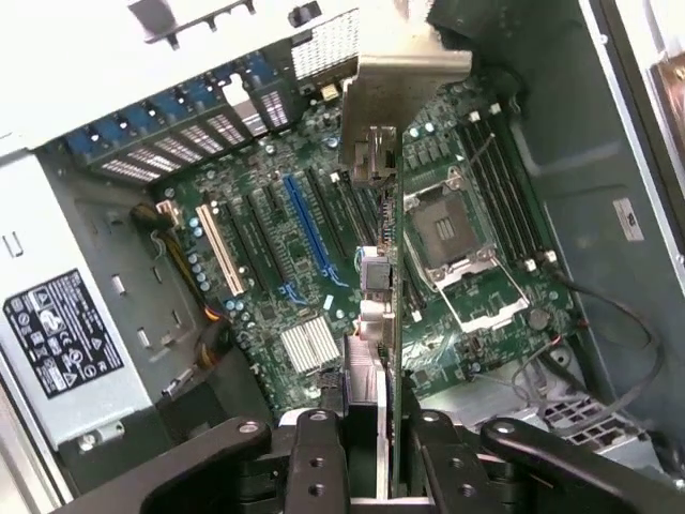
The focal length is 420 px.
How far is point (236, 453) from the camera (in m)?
0.093
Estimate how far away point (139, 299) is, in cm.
29.2
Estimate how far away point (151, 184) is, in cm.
38.4
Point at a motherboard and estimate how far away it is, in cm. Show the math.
Location: (276, 230)
Endpoints: (309, 109), (435, 392)
Span in the image = sqrt((435 - 309)^2 + (392 - 109)^2) = 310 px
True span: about 29.1 cm
Depth = focal length * true span / span in the image = 420 * 29.1 / 310 = 39.4 cm
